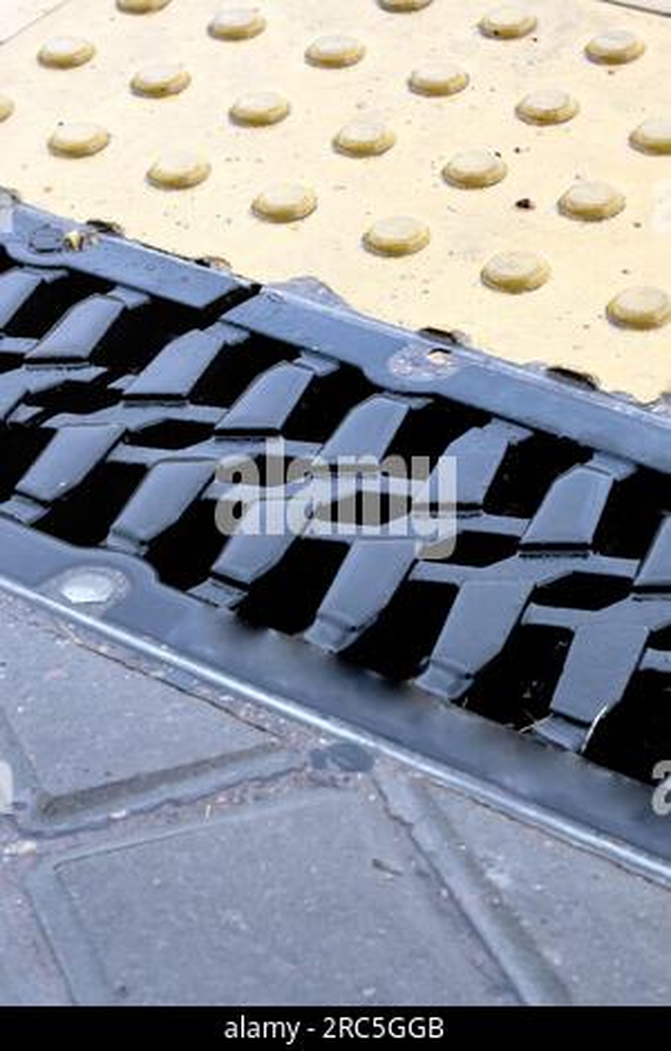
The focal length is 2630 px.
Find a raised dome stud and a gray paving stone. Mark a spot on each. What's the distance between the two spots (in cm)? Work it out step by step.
Raised dome stud: pixel (397, 235), depth: about 123.3 cm
Gray paving stone: pixel (265, 915), depth: about 87.9 cm
Gap in the image plane: about 27.1 cm
Depth gap = 123.3 - 87.9 = 35.4 cm
Distance = sqrt(gap in the image plane^2 + depth gap^2) = sqrt(27.1^2 + 35.4^2) = 44.6 cm
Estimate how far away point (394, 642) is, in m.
0.99
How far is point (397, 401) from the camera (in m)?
1.09
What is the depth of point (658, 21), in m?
1.40
